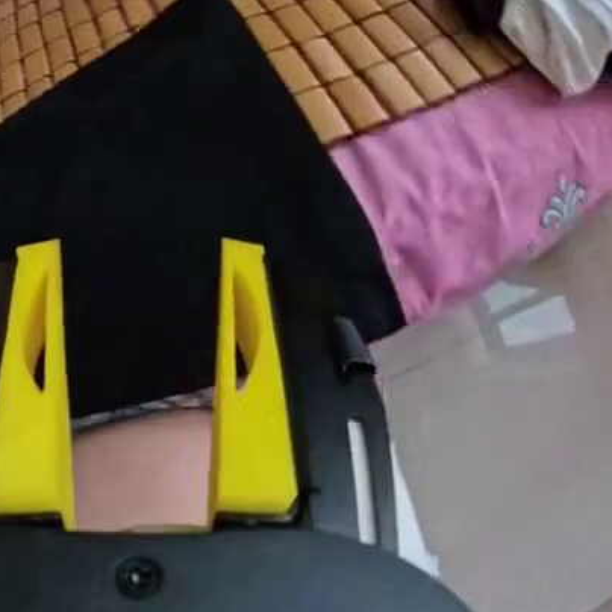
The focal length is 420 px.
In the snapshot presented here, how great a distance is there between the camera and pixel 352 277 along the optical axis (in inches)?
8.72

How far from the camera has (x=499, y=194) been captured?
246 mm

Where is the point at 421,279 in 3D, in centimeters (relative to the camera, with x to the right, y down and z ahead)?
(6.8, -1.4, 25.2)

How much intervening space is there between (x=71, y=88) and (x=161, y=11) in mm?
98

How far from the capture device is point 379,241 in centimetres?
23.4

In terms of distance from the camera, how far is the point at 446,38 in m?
0.256

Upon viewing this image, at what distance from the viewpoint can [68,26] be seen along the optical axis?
0.863 ft

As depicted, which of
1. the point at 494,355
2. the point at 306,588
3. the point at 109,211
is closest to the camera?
the point at 306,588

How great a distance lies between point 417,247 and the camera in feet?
0.791

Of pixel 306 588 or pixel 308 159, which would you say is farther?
pixel 308 159

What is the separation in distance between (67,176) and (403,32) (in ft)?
0.804

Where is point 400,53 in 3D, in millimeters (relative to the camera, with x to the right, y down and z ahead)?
(73, -157, 254)

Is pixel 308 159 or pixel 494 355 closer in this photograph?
pixel 308 159

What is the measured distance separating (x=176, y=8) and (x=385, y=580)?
331 mm

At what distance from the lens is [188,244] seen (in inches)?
8.64

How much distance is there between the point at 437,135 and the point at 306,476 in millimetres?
228

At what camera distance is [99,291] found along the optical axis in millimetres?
216

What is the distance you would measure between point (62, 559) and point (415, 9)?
34.0 cm

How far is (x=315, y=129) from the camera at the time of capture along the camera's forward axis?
0.786ft

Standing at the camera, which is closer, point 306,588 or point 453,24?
point 306,588

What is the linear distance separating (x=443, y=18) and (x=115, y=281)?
0.280m

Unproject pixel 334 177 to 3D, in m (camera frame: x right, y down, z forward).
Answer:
(0.017, -0.068, 0.229)

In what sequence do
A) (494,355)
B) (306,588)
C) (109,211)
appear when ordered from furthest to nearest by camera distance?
(494,355) → (109,211) → (306,588)
